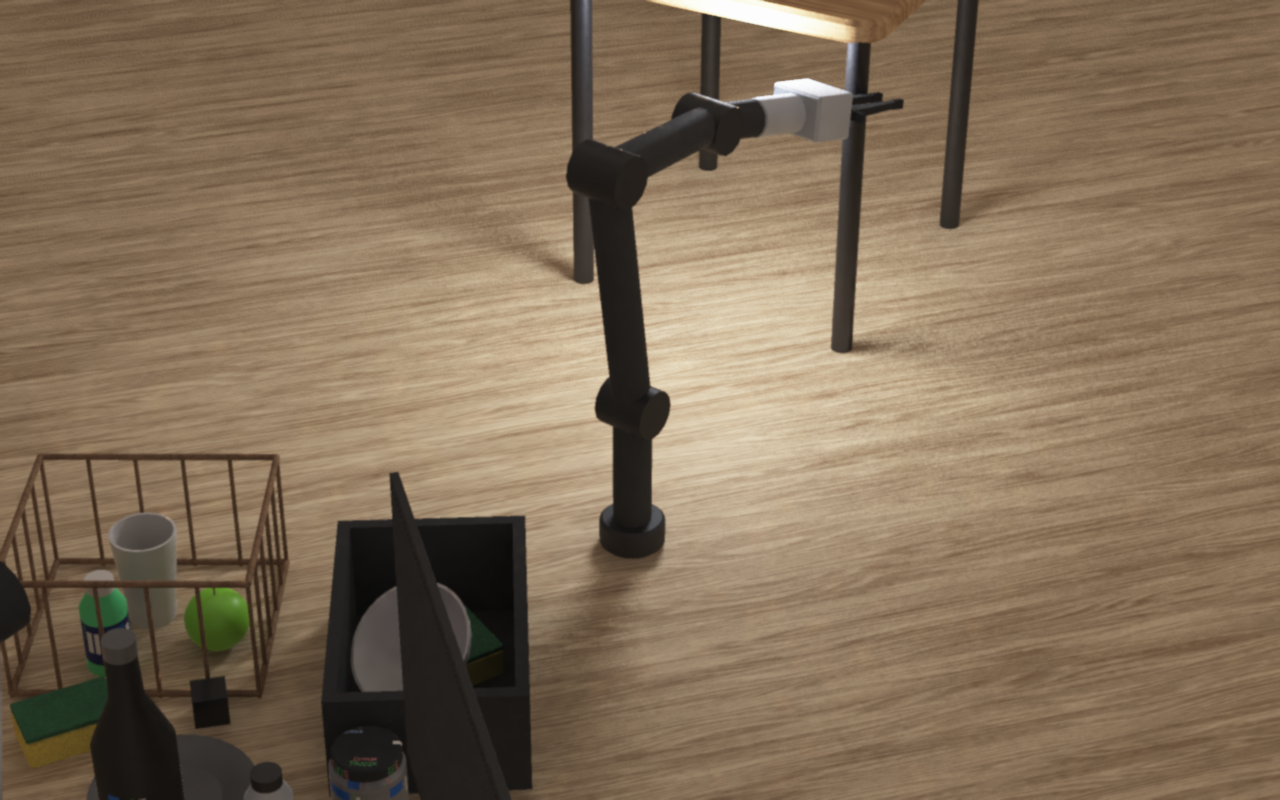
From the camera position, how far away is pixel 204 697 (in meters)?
2.394

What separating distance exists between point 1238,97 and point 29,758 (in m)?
2.207

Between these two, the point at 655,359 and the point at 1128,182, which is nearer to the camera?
the point at 655,359

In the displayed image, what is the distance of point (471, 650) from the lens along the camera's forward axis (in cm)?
245.1

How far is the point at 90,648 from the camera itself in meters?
2.462

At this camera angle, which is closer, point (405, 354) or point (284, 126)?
point (405, 354)

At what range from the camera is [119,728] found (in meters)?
2.074

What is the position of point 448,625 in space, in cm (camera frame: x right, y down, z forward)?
(-14.7, 17.4, 181.3)

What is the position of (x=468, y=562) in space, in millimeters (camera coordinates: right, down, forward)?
(-184, 175, 2533)

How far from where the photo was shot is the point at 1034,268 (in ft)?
10.577

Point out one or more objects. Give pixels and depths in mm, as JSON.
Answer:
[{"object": "cube", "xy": [210, 702], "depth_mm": 2393}, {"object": "sponge", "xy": [59, 721], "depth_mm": 2357}]

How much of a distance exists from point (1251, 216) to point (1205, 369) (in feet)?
1.444

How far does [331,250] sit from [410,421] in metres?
0.456

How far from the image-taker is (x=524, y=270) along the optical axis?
10.542ft

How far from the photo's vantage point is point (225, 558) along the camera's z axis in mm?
2641

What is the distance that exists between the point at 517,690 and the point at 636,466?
1.331ft

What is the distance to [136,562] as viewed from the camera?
8.158 ft
